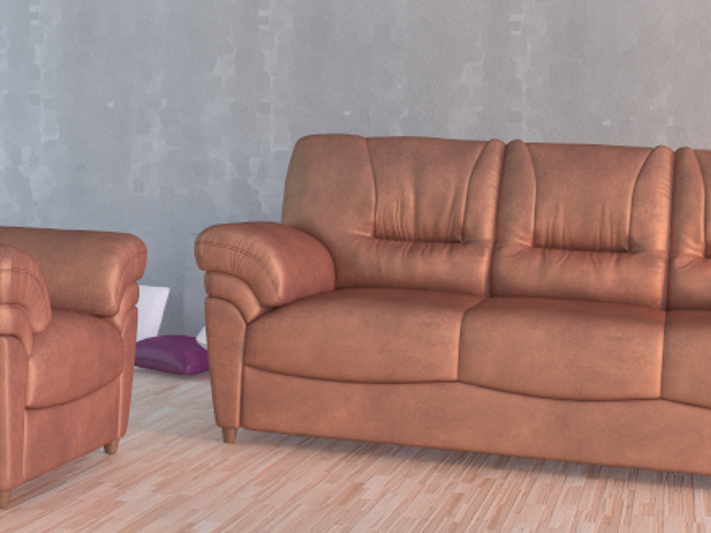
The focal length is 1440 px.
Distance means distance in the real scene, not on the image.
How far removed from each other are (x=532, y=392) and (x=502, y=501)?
0.42 meters

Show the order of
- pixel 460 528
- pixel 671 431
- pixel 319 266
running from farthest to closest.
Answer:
pixel 319 266 → pixel 671 431 → pixel 460 528

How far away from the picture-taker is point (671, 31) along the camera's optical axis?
5.64m

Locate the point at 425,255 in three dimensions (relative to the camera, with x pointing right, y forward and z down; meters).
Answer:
(0.23, 4.74, -0.04)

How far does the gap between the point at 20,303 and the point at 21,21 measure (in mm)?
3202

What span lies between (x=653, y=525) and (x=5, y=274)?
1.68 m

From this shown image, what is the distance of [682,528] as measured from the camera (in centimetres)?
358

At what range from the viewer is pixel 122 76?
6.14 m

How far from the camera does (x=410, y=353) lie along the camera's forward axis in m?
4.13

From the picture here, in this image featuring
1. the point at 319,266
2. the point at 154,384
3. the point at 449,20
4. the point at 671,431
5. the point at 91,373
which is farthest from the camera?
the point at 449,20

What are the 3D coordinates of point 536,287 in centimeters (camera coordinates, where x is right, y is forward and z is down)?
(58, 464, 7)

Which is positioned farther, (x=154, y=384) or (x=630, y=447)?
(x=154, y=384)

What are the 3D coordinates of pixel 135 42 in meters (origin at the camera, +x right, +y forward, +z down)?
(-0.95, 6.12, -0.96)

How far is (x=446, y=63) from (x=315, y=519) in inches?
111

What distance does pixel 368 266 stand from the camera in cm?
477

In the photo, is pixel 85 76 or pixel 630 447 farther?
pixel 85 76

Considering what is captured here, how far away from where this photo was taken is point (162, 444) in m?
4.24

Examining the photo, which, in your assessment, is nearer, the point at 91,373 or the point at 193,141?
the point at 91,373

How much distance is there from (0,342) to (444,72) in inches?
118

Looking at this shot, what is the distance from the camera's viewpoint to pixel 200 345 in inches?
222

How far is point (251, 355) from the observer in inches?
167

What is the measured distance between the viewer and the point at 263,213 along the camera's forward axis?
19.8 feet

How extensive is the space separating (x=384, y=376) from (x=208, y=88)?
2290 millimetres
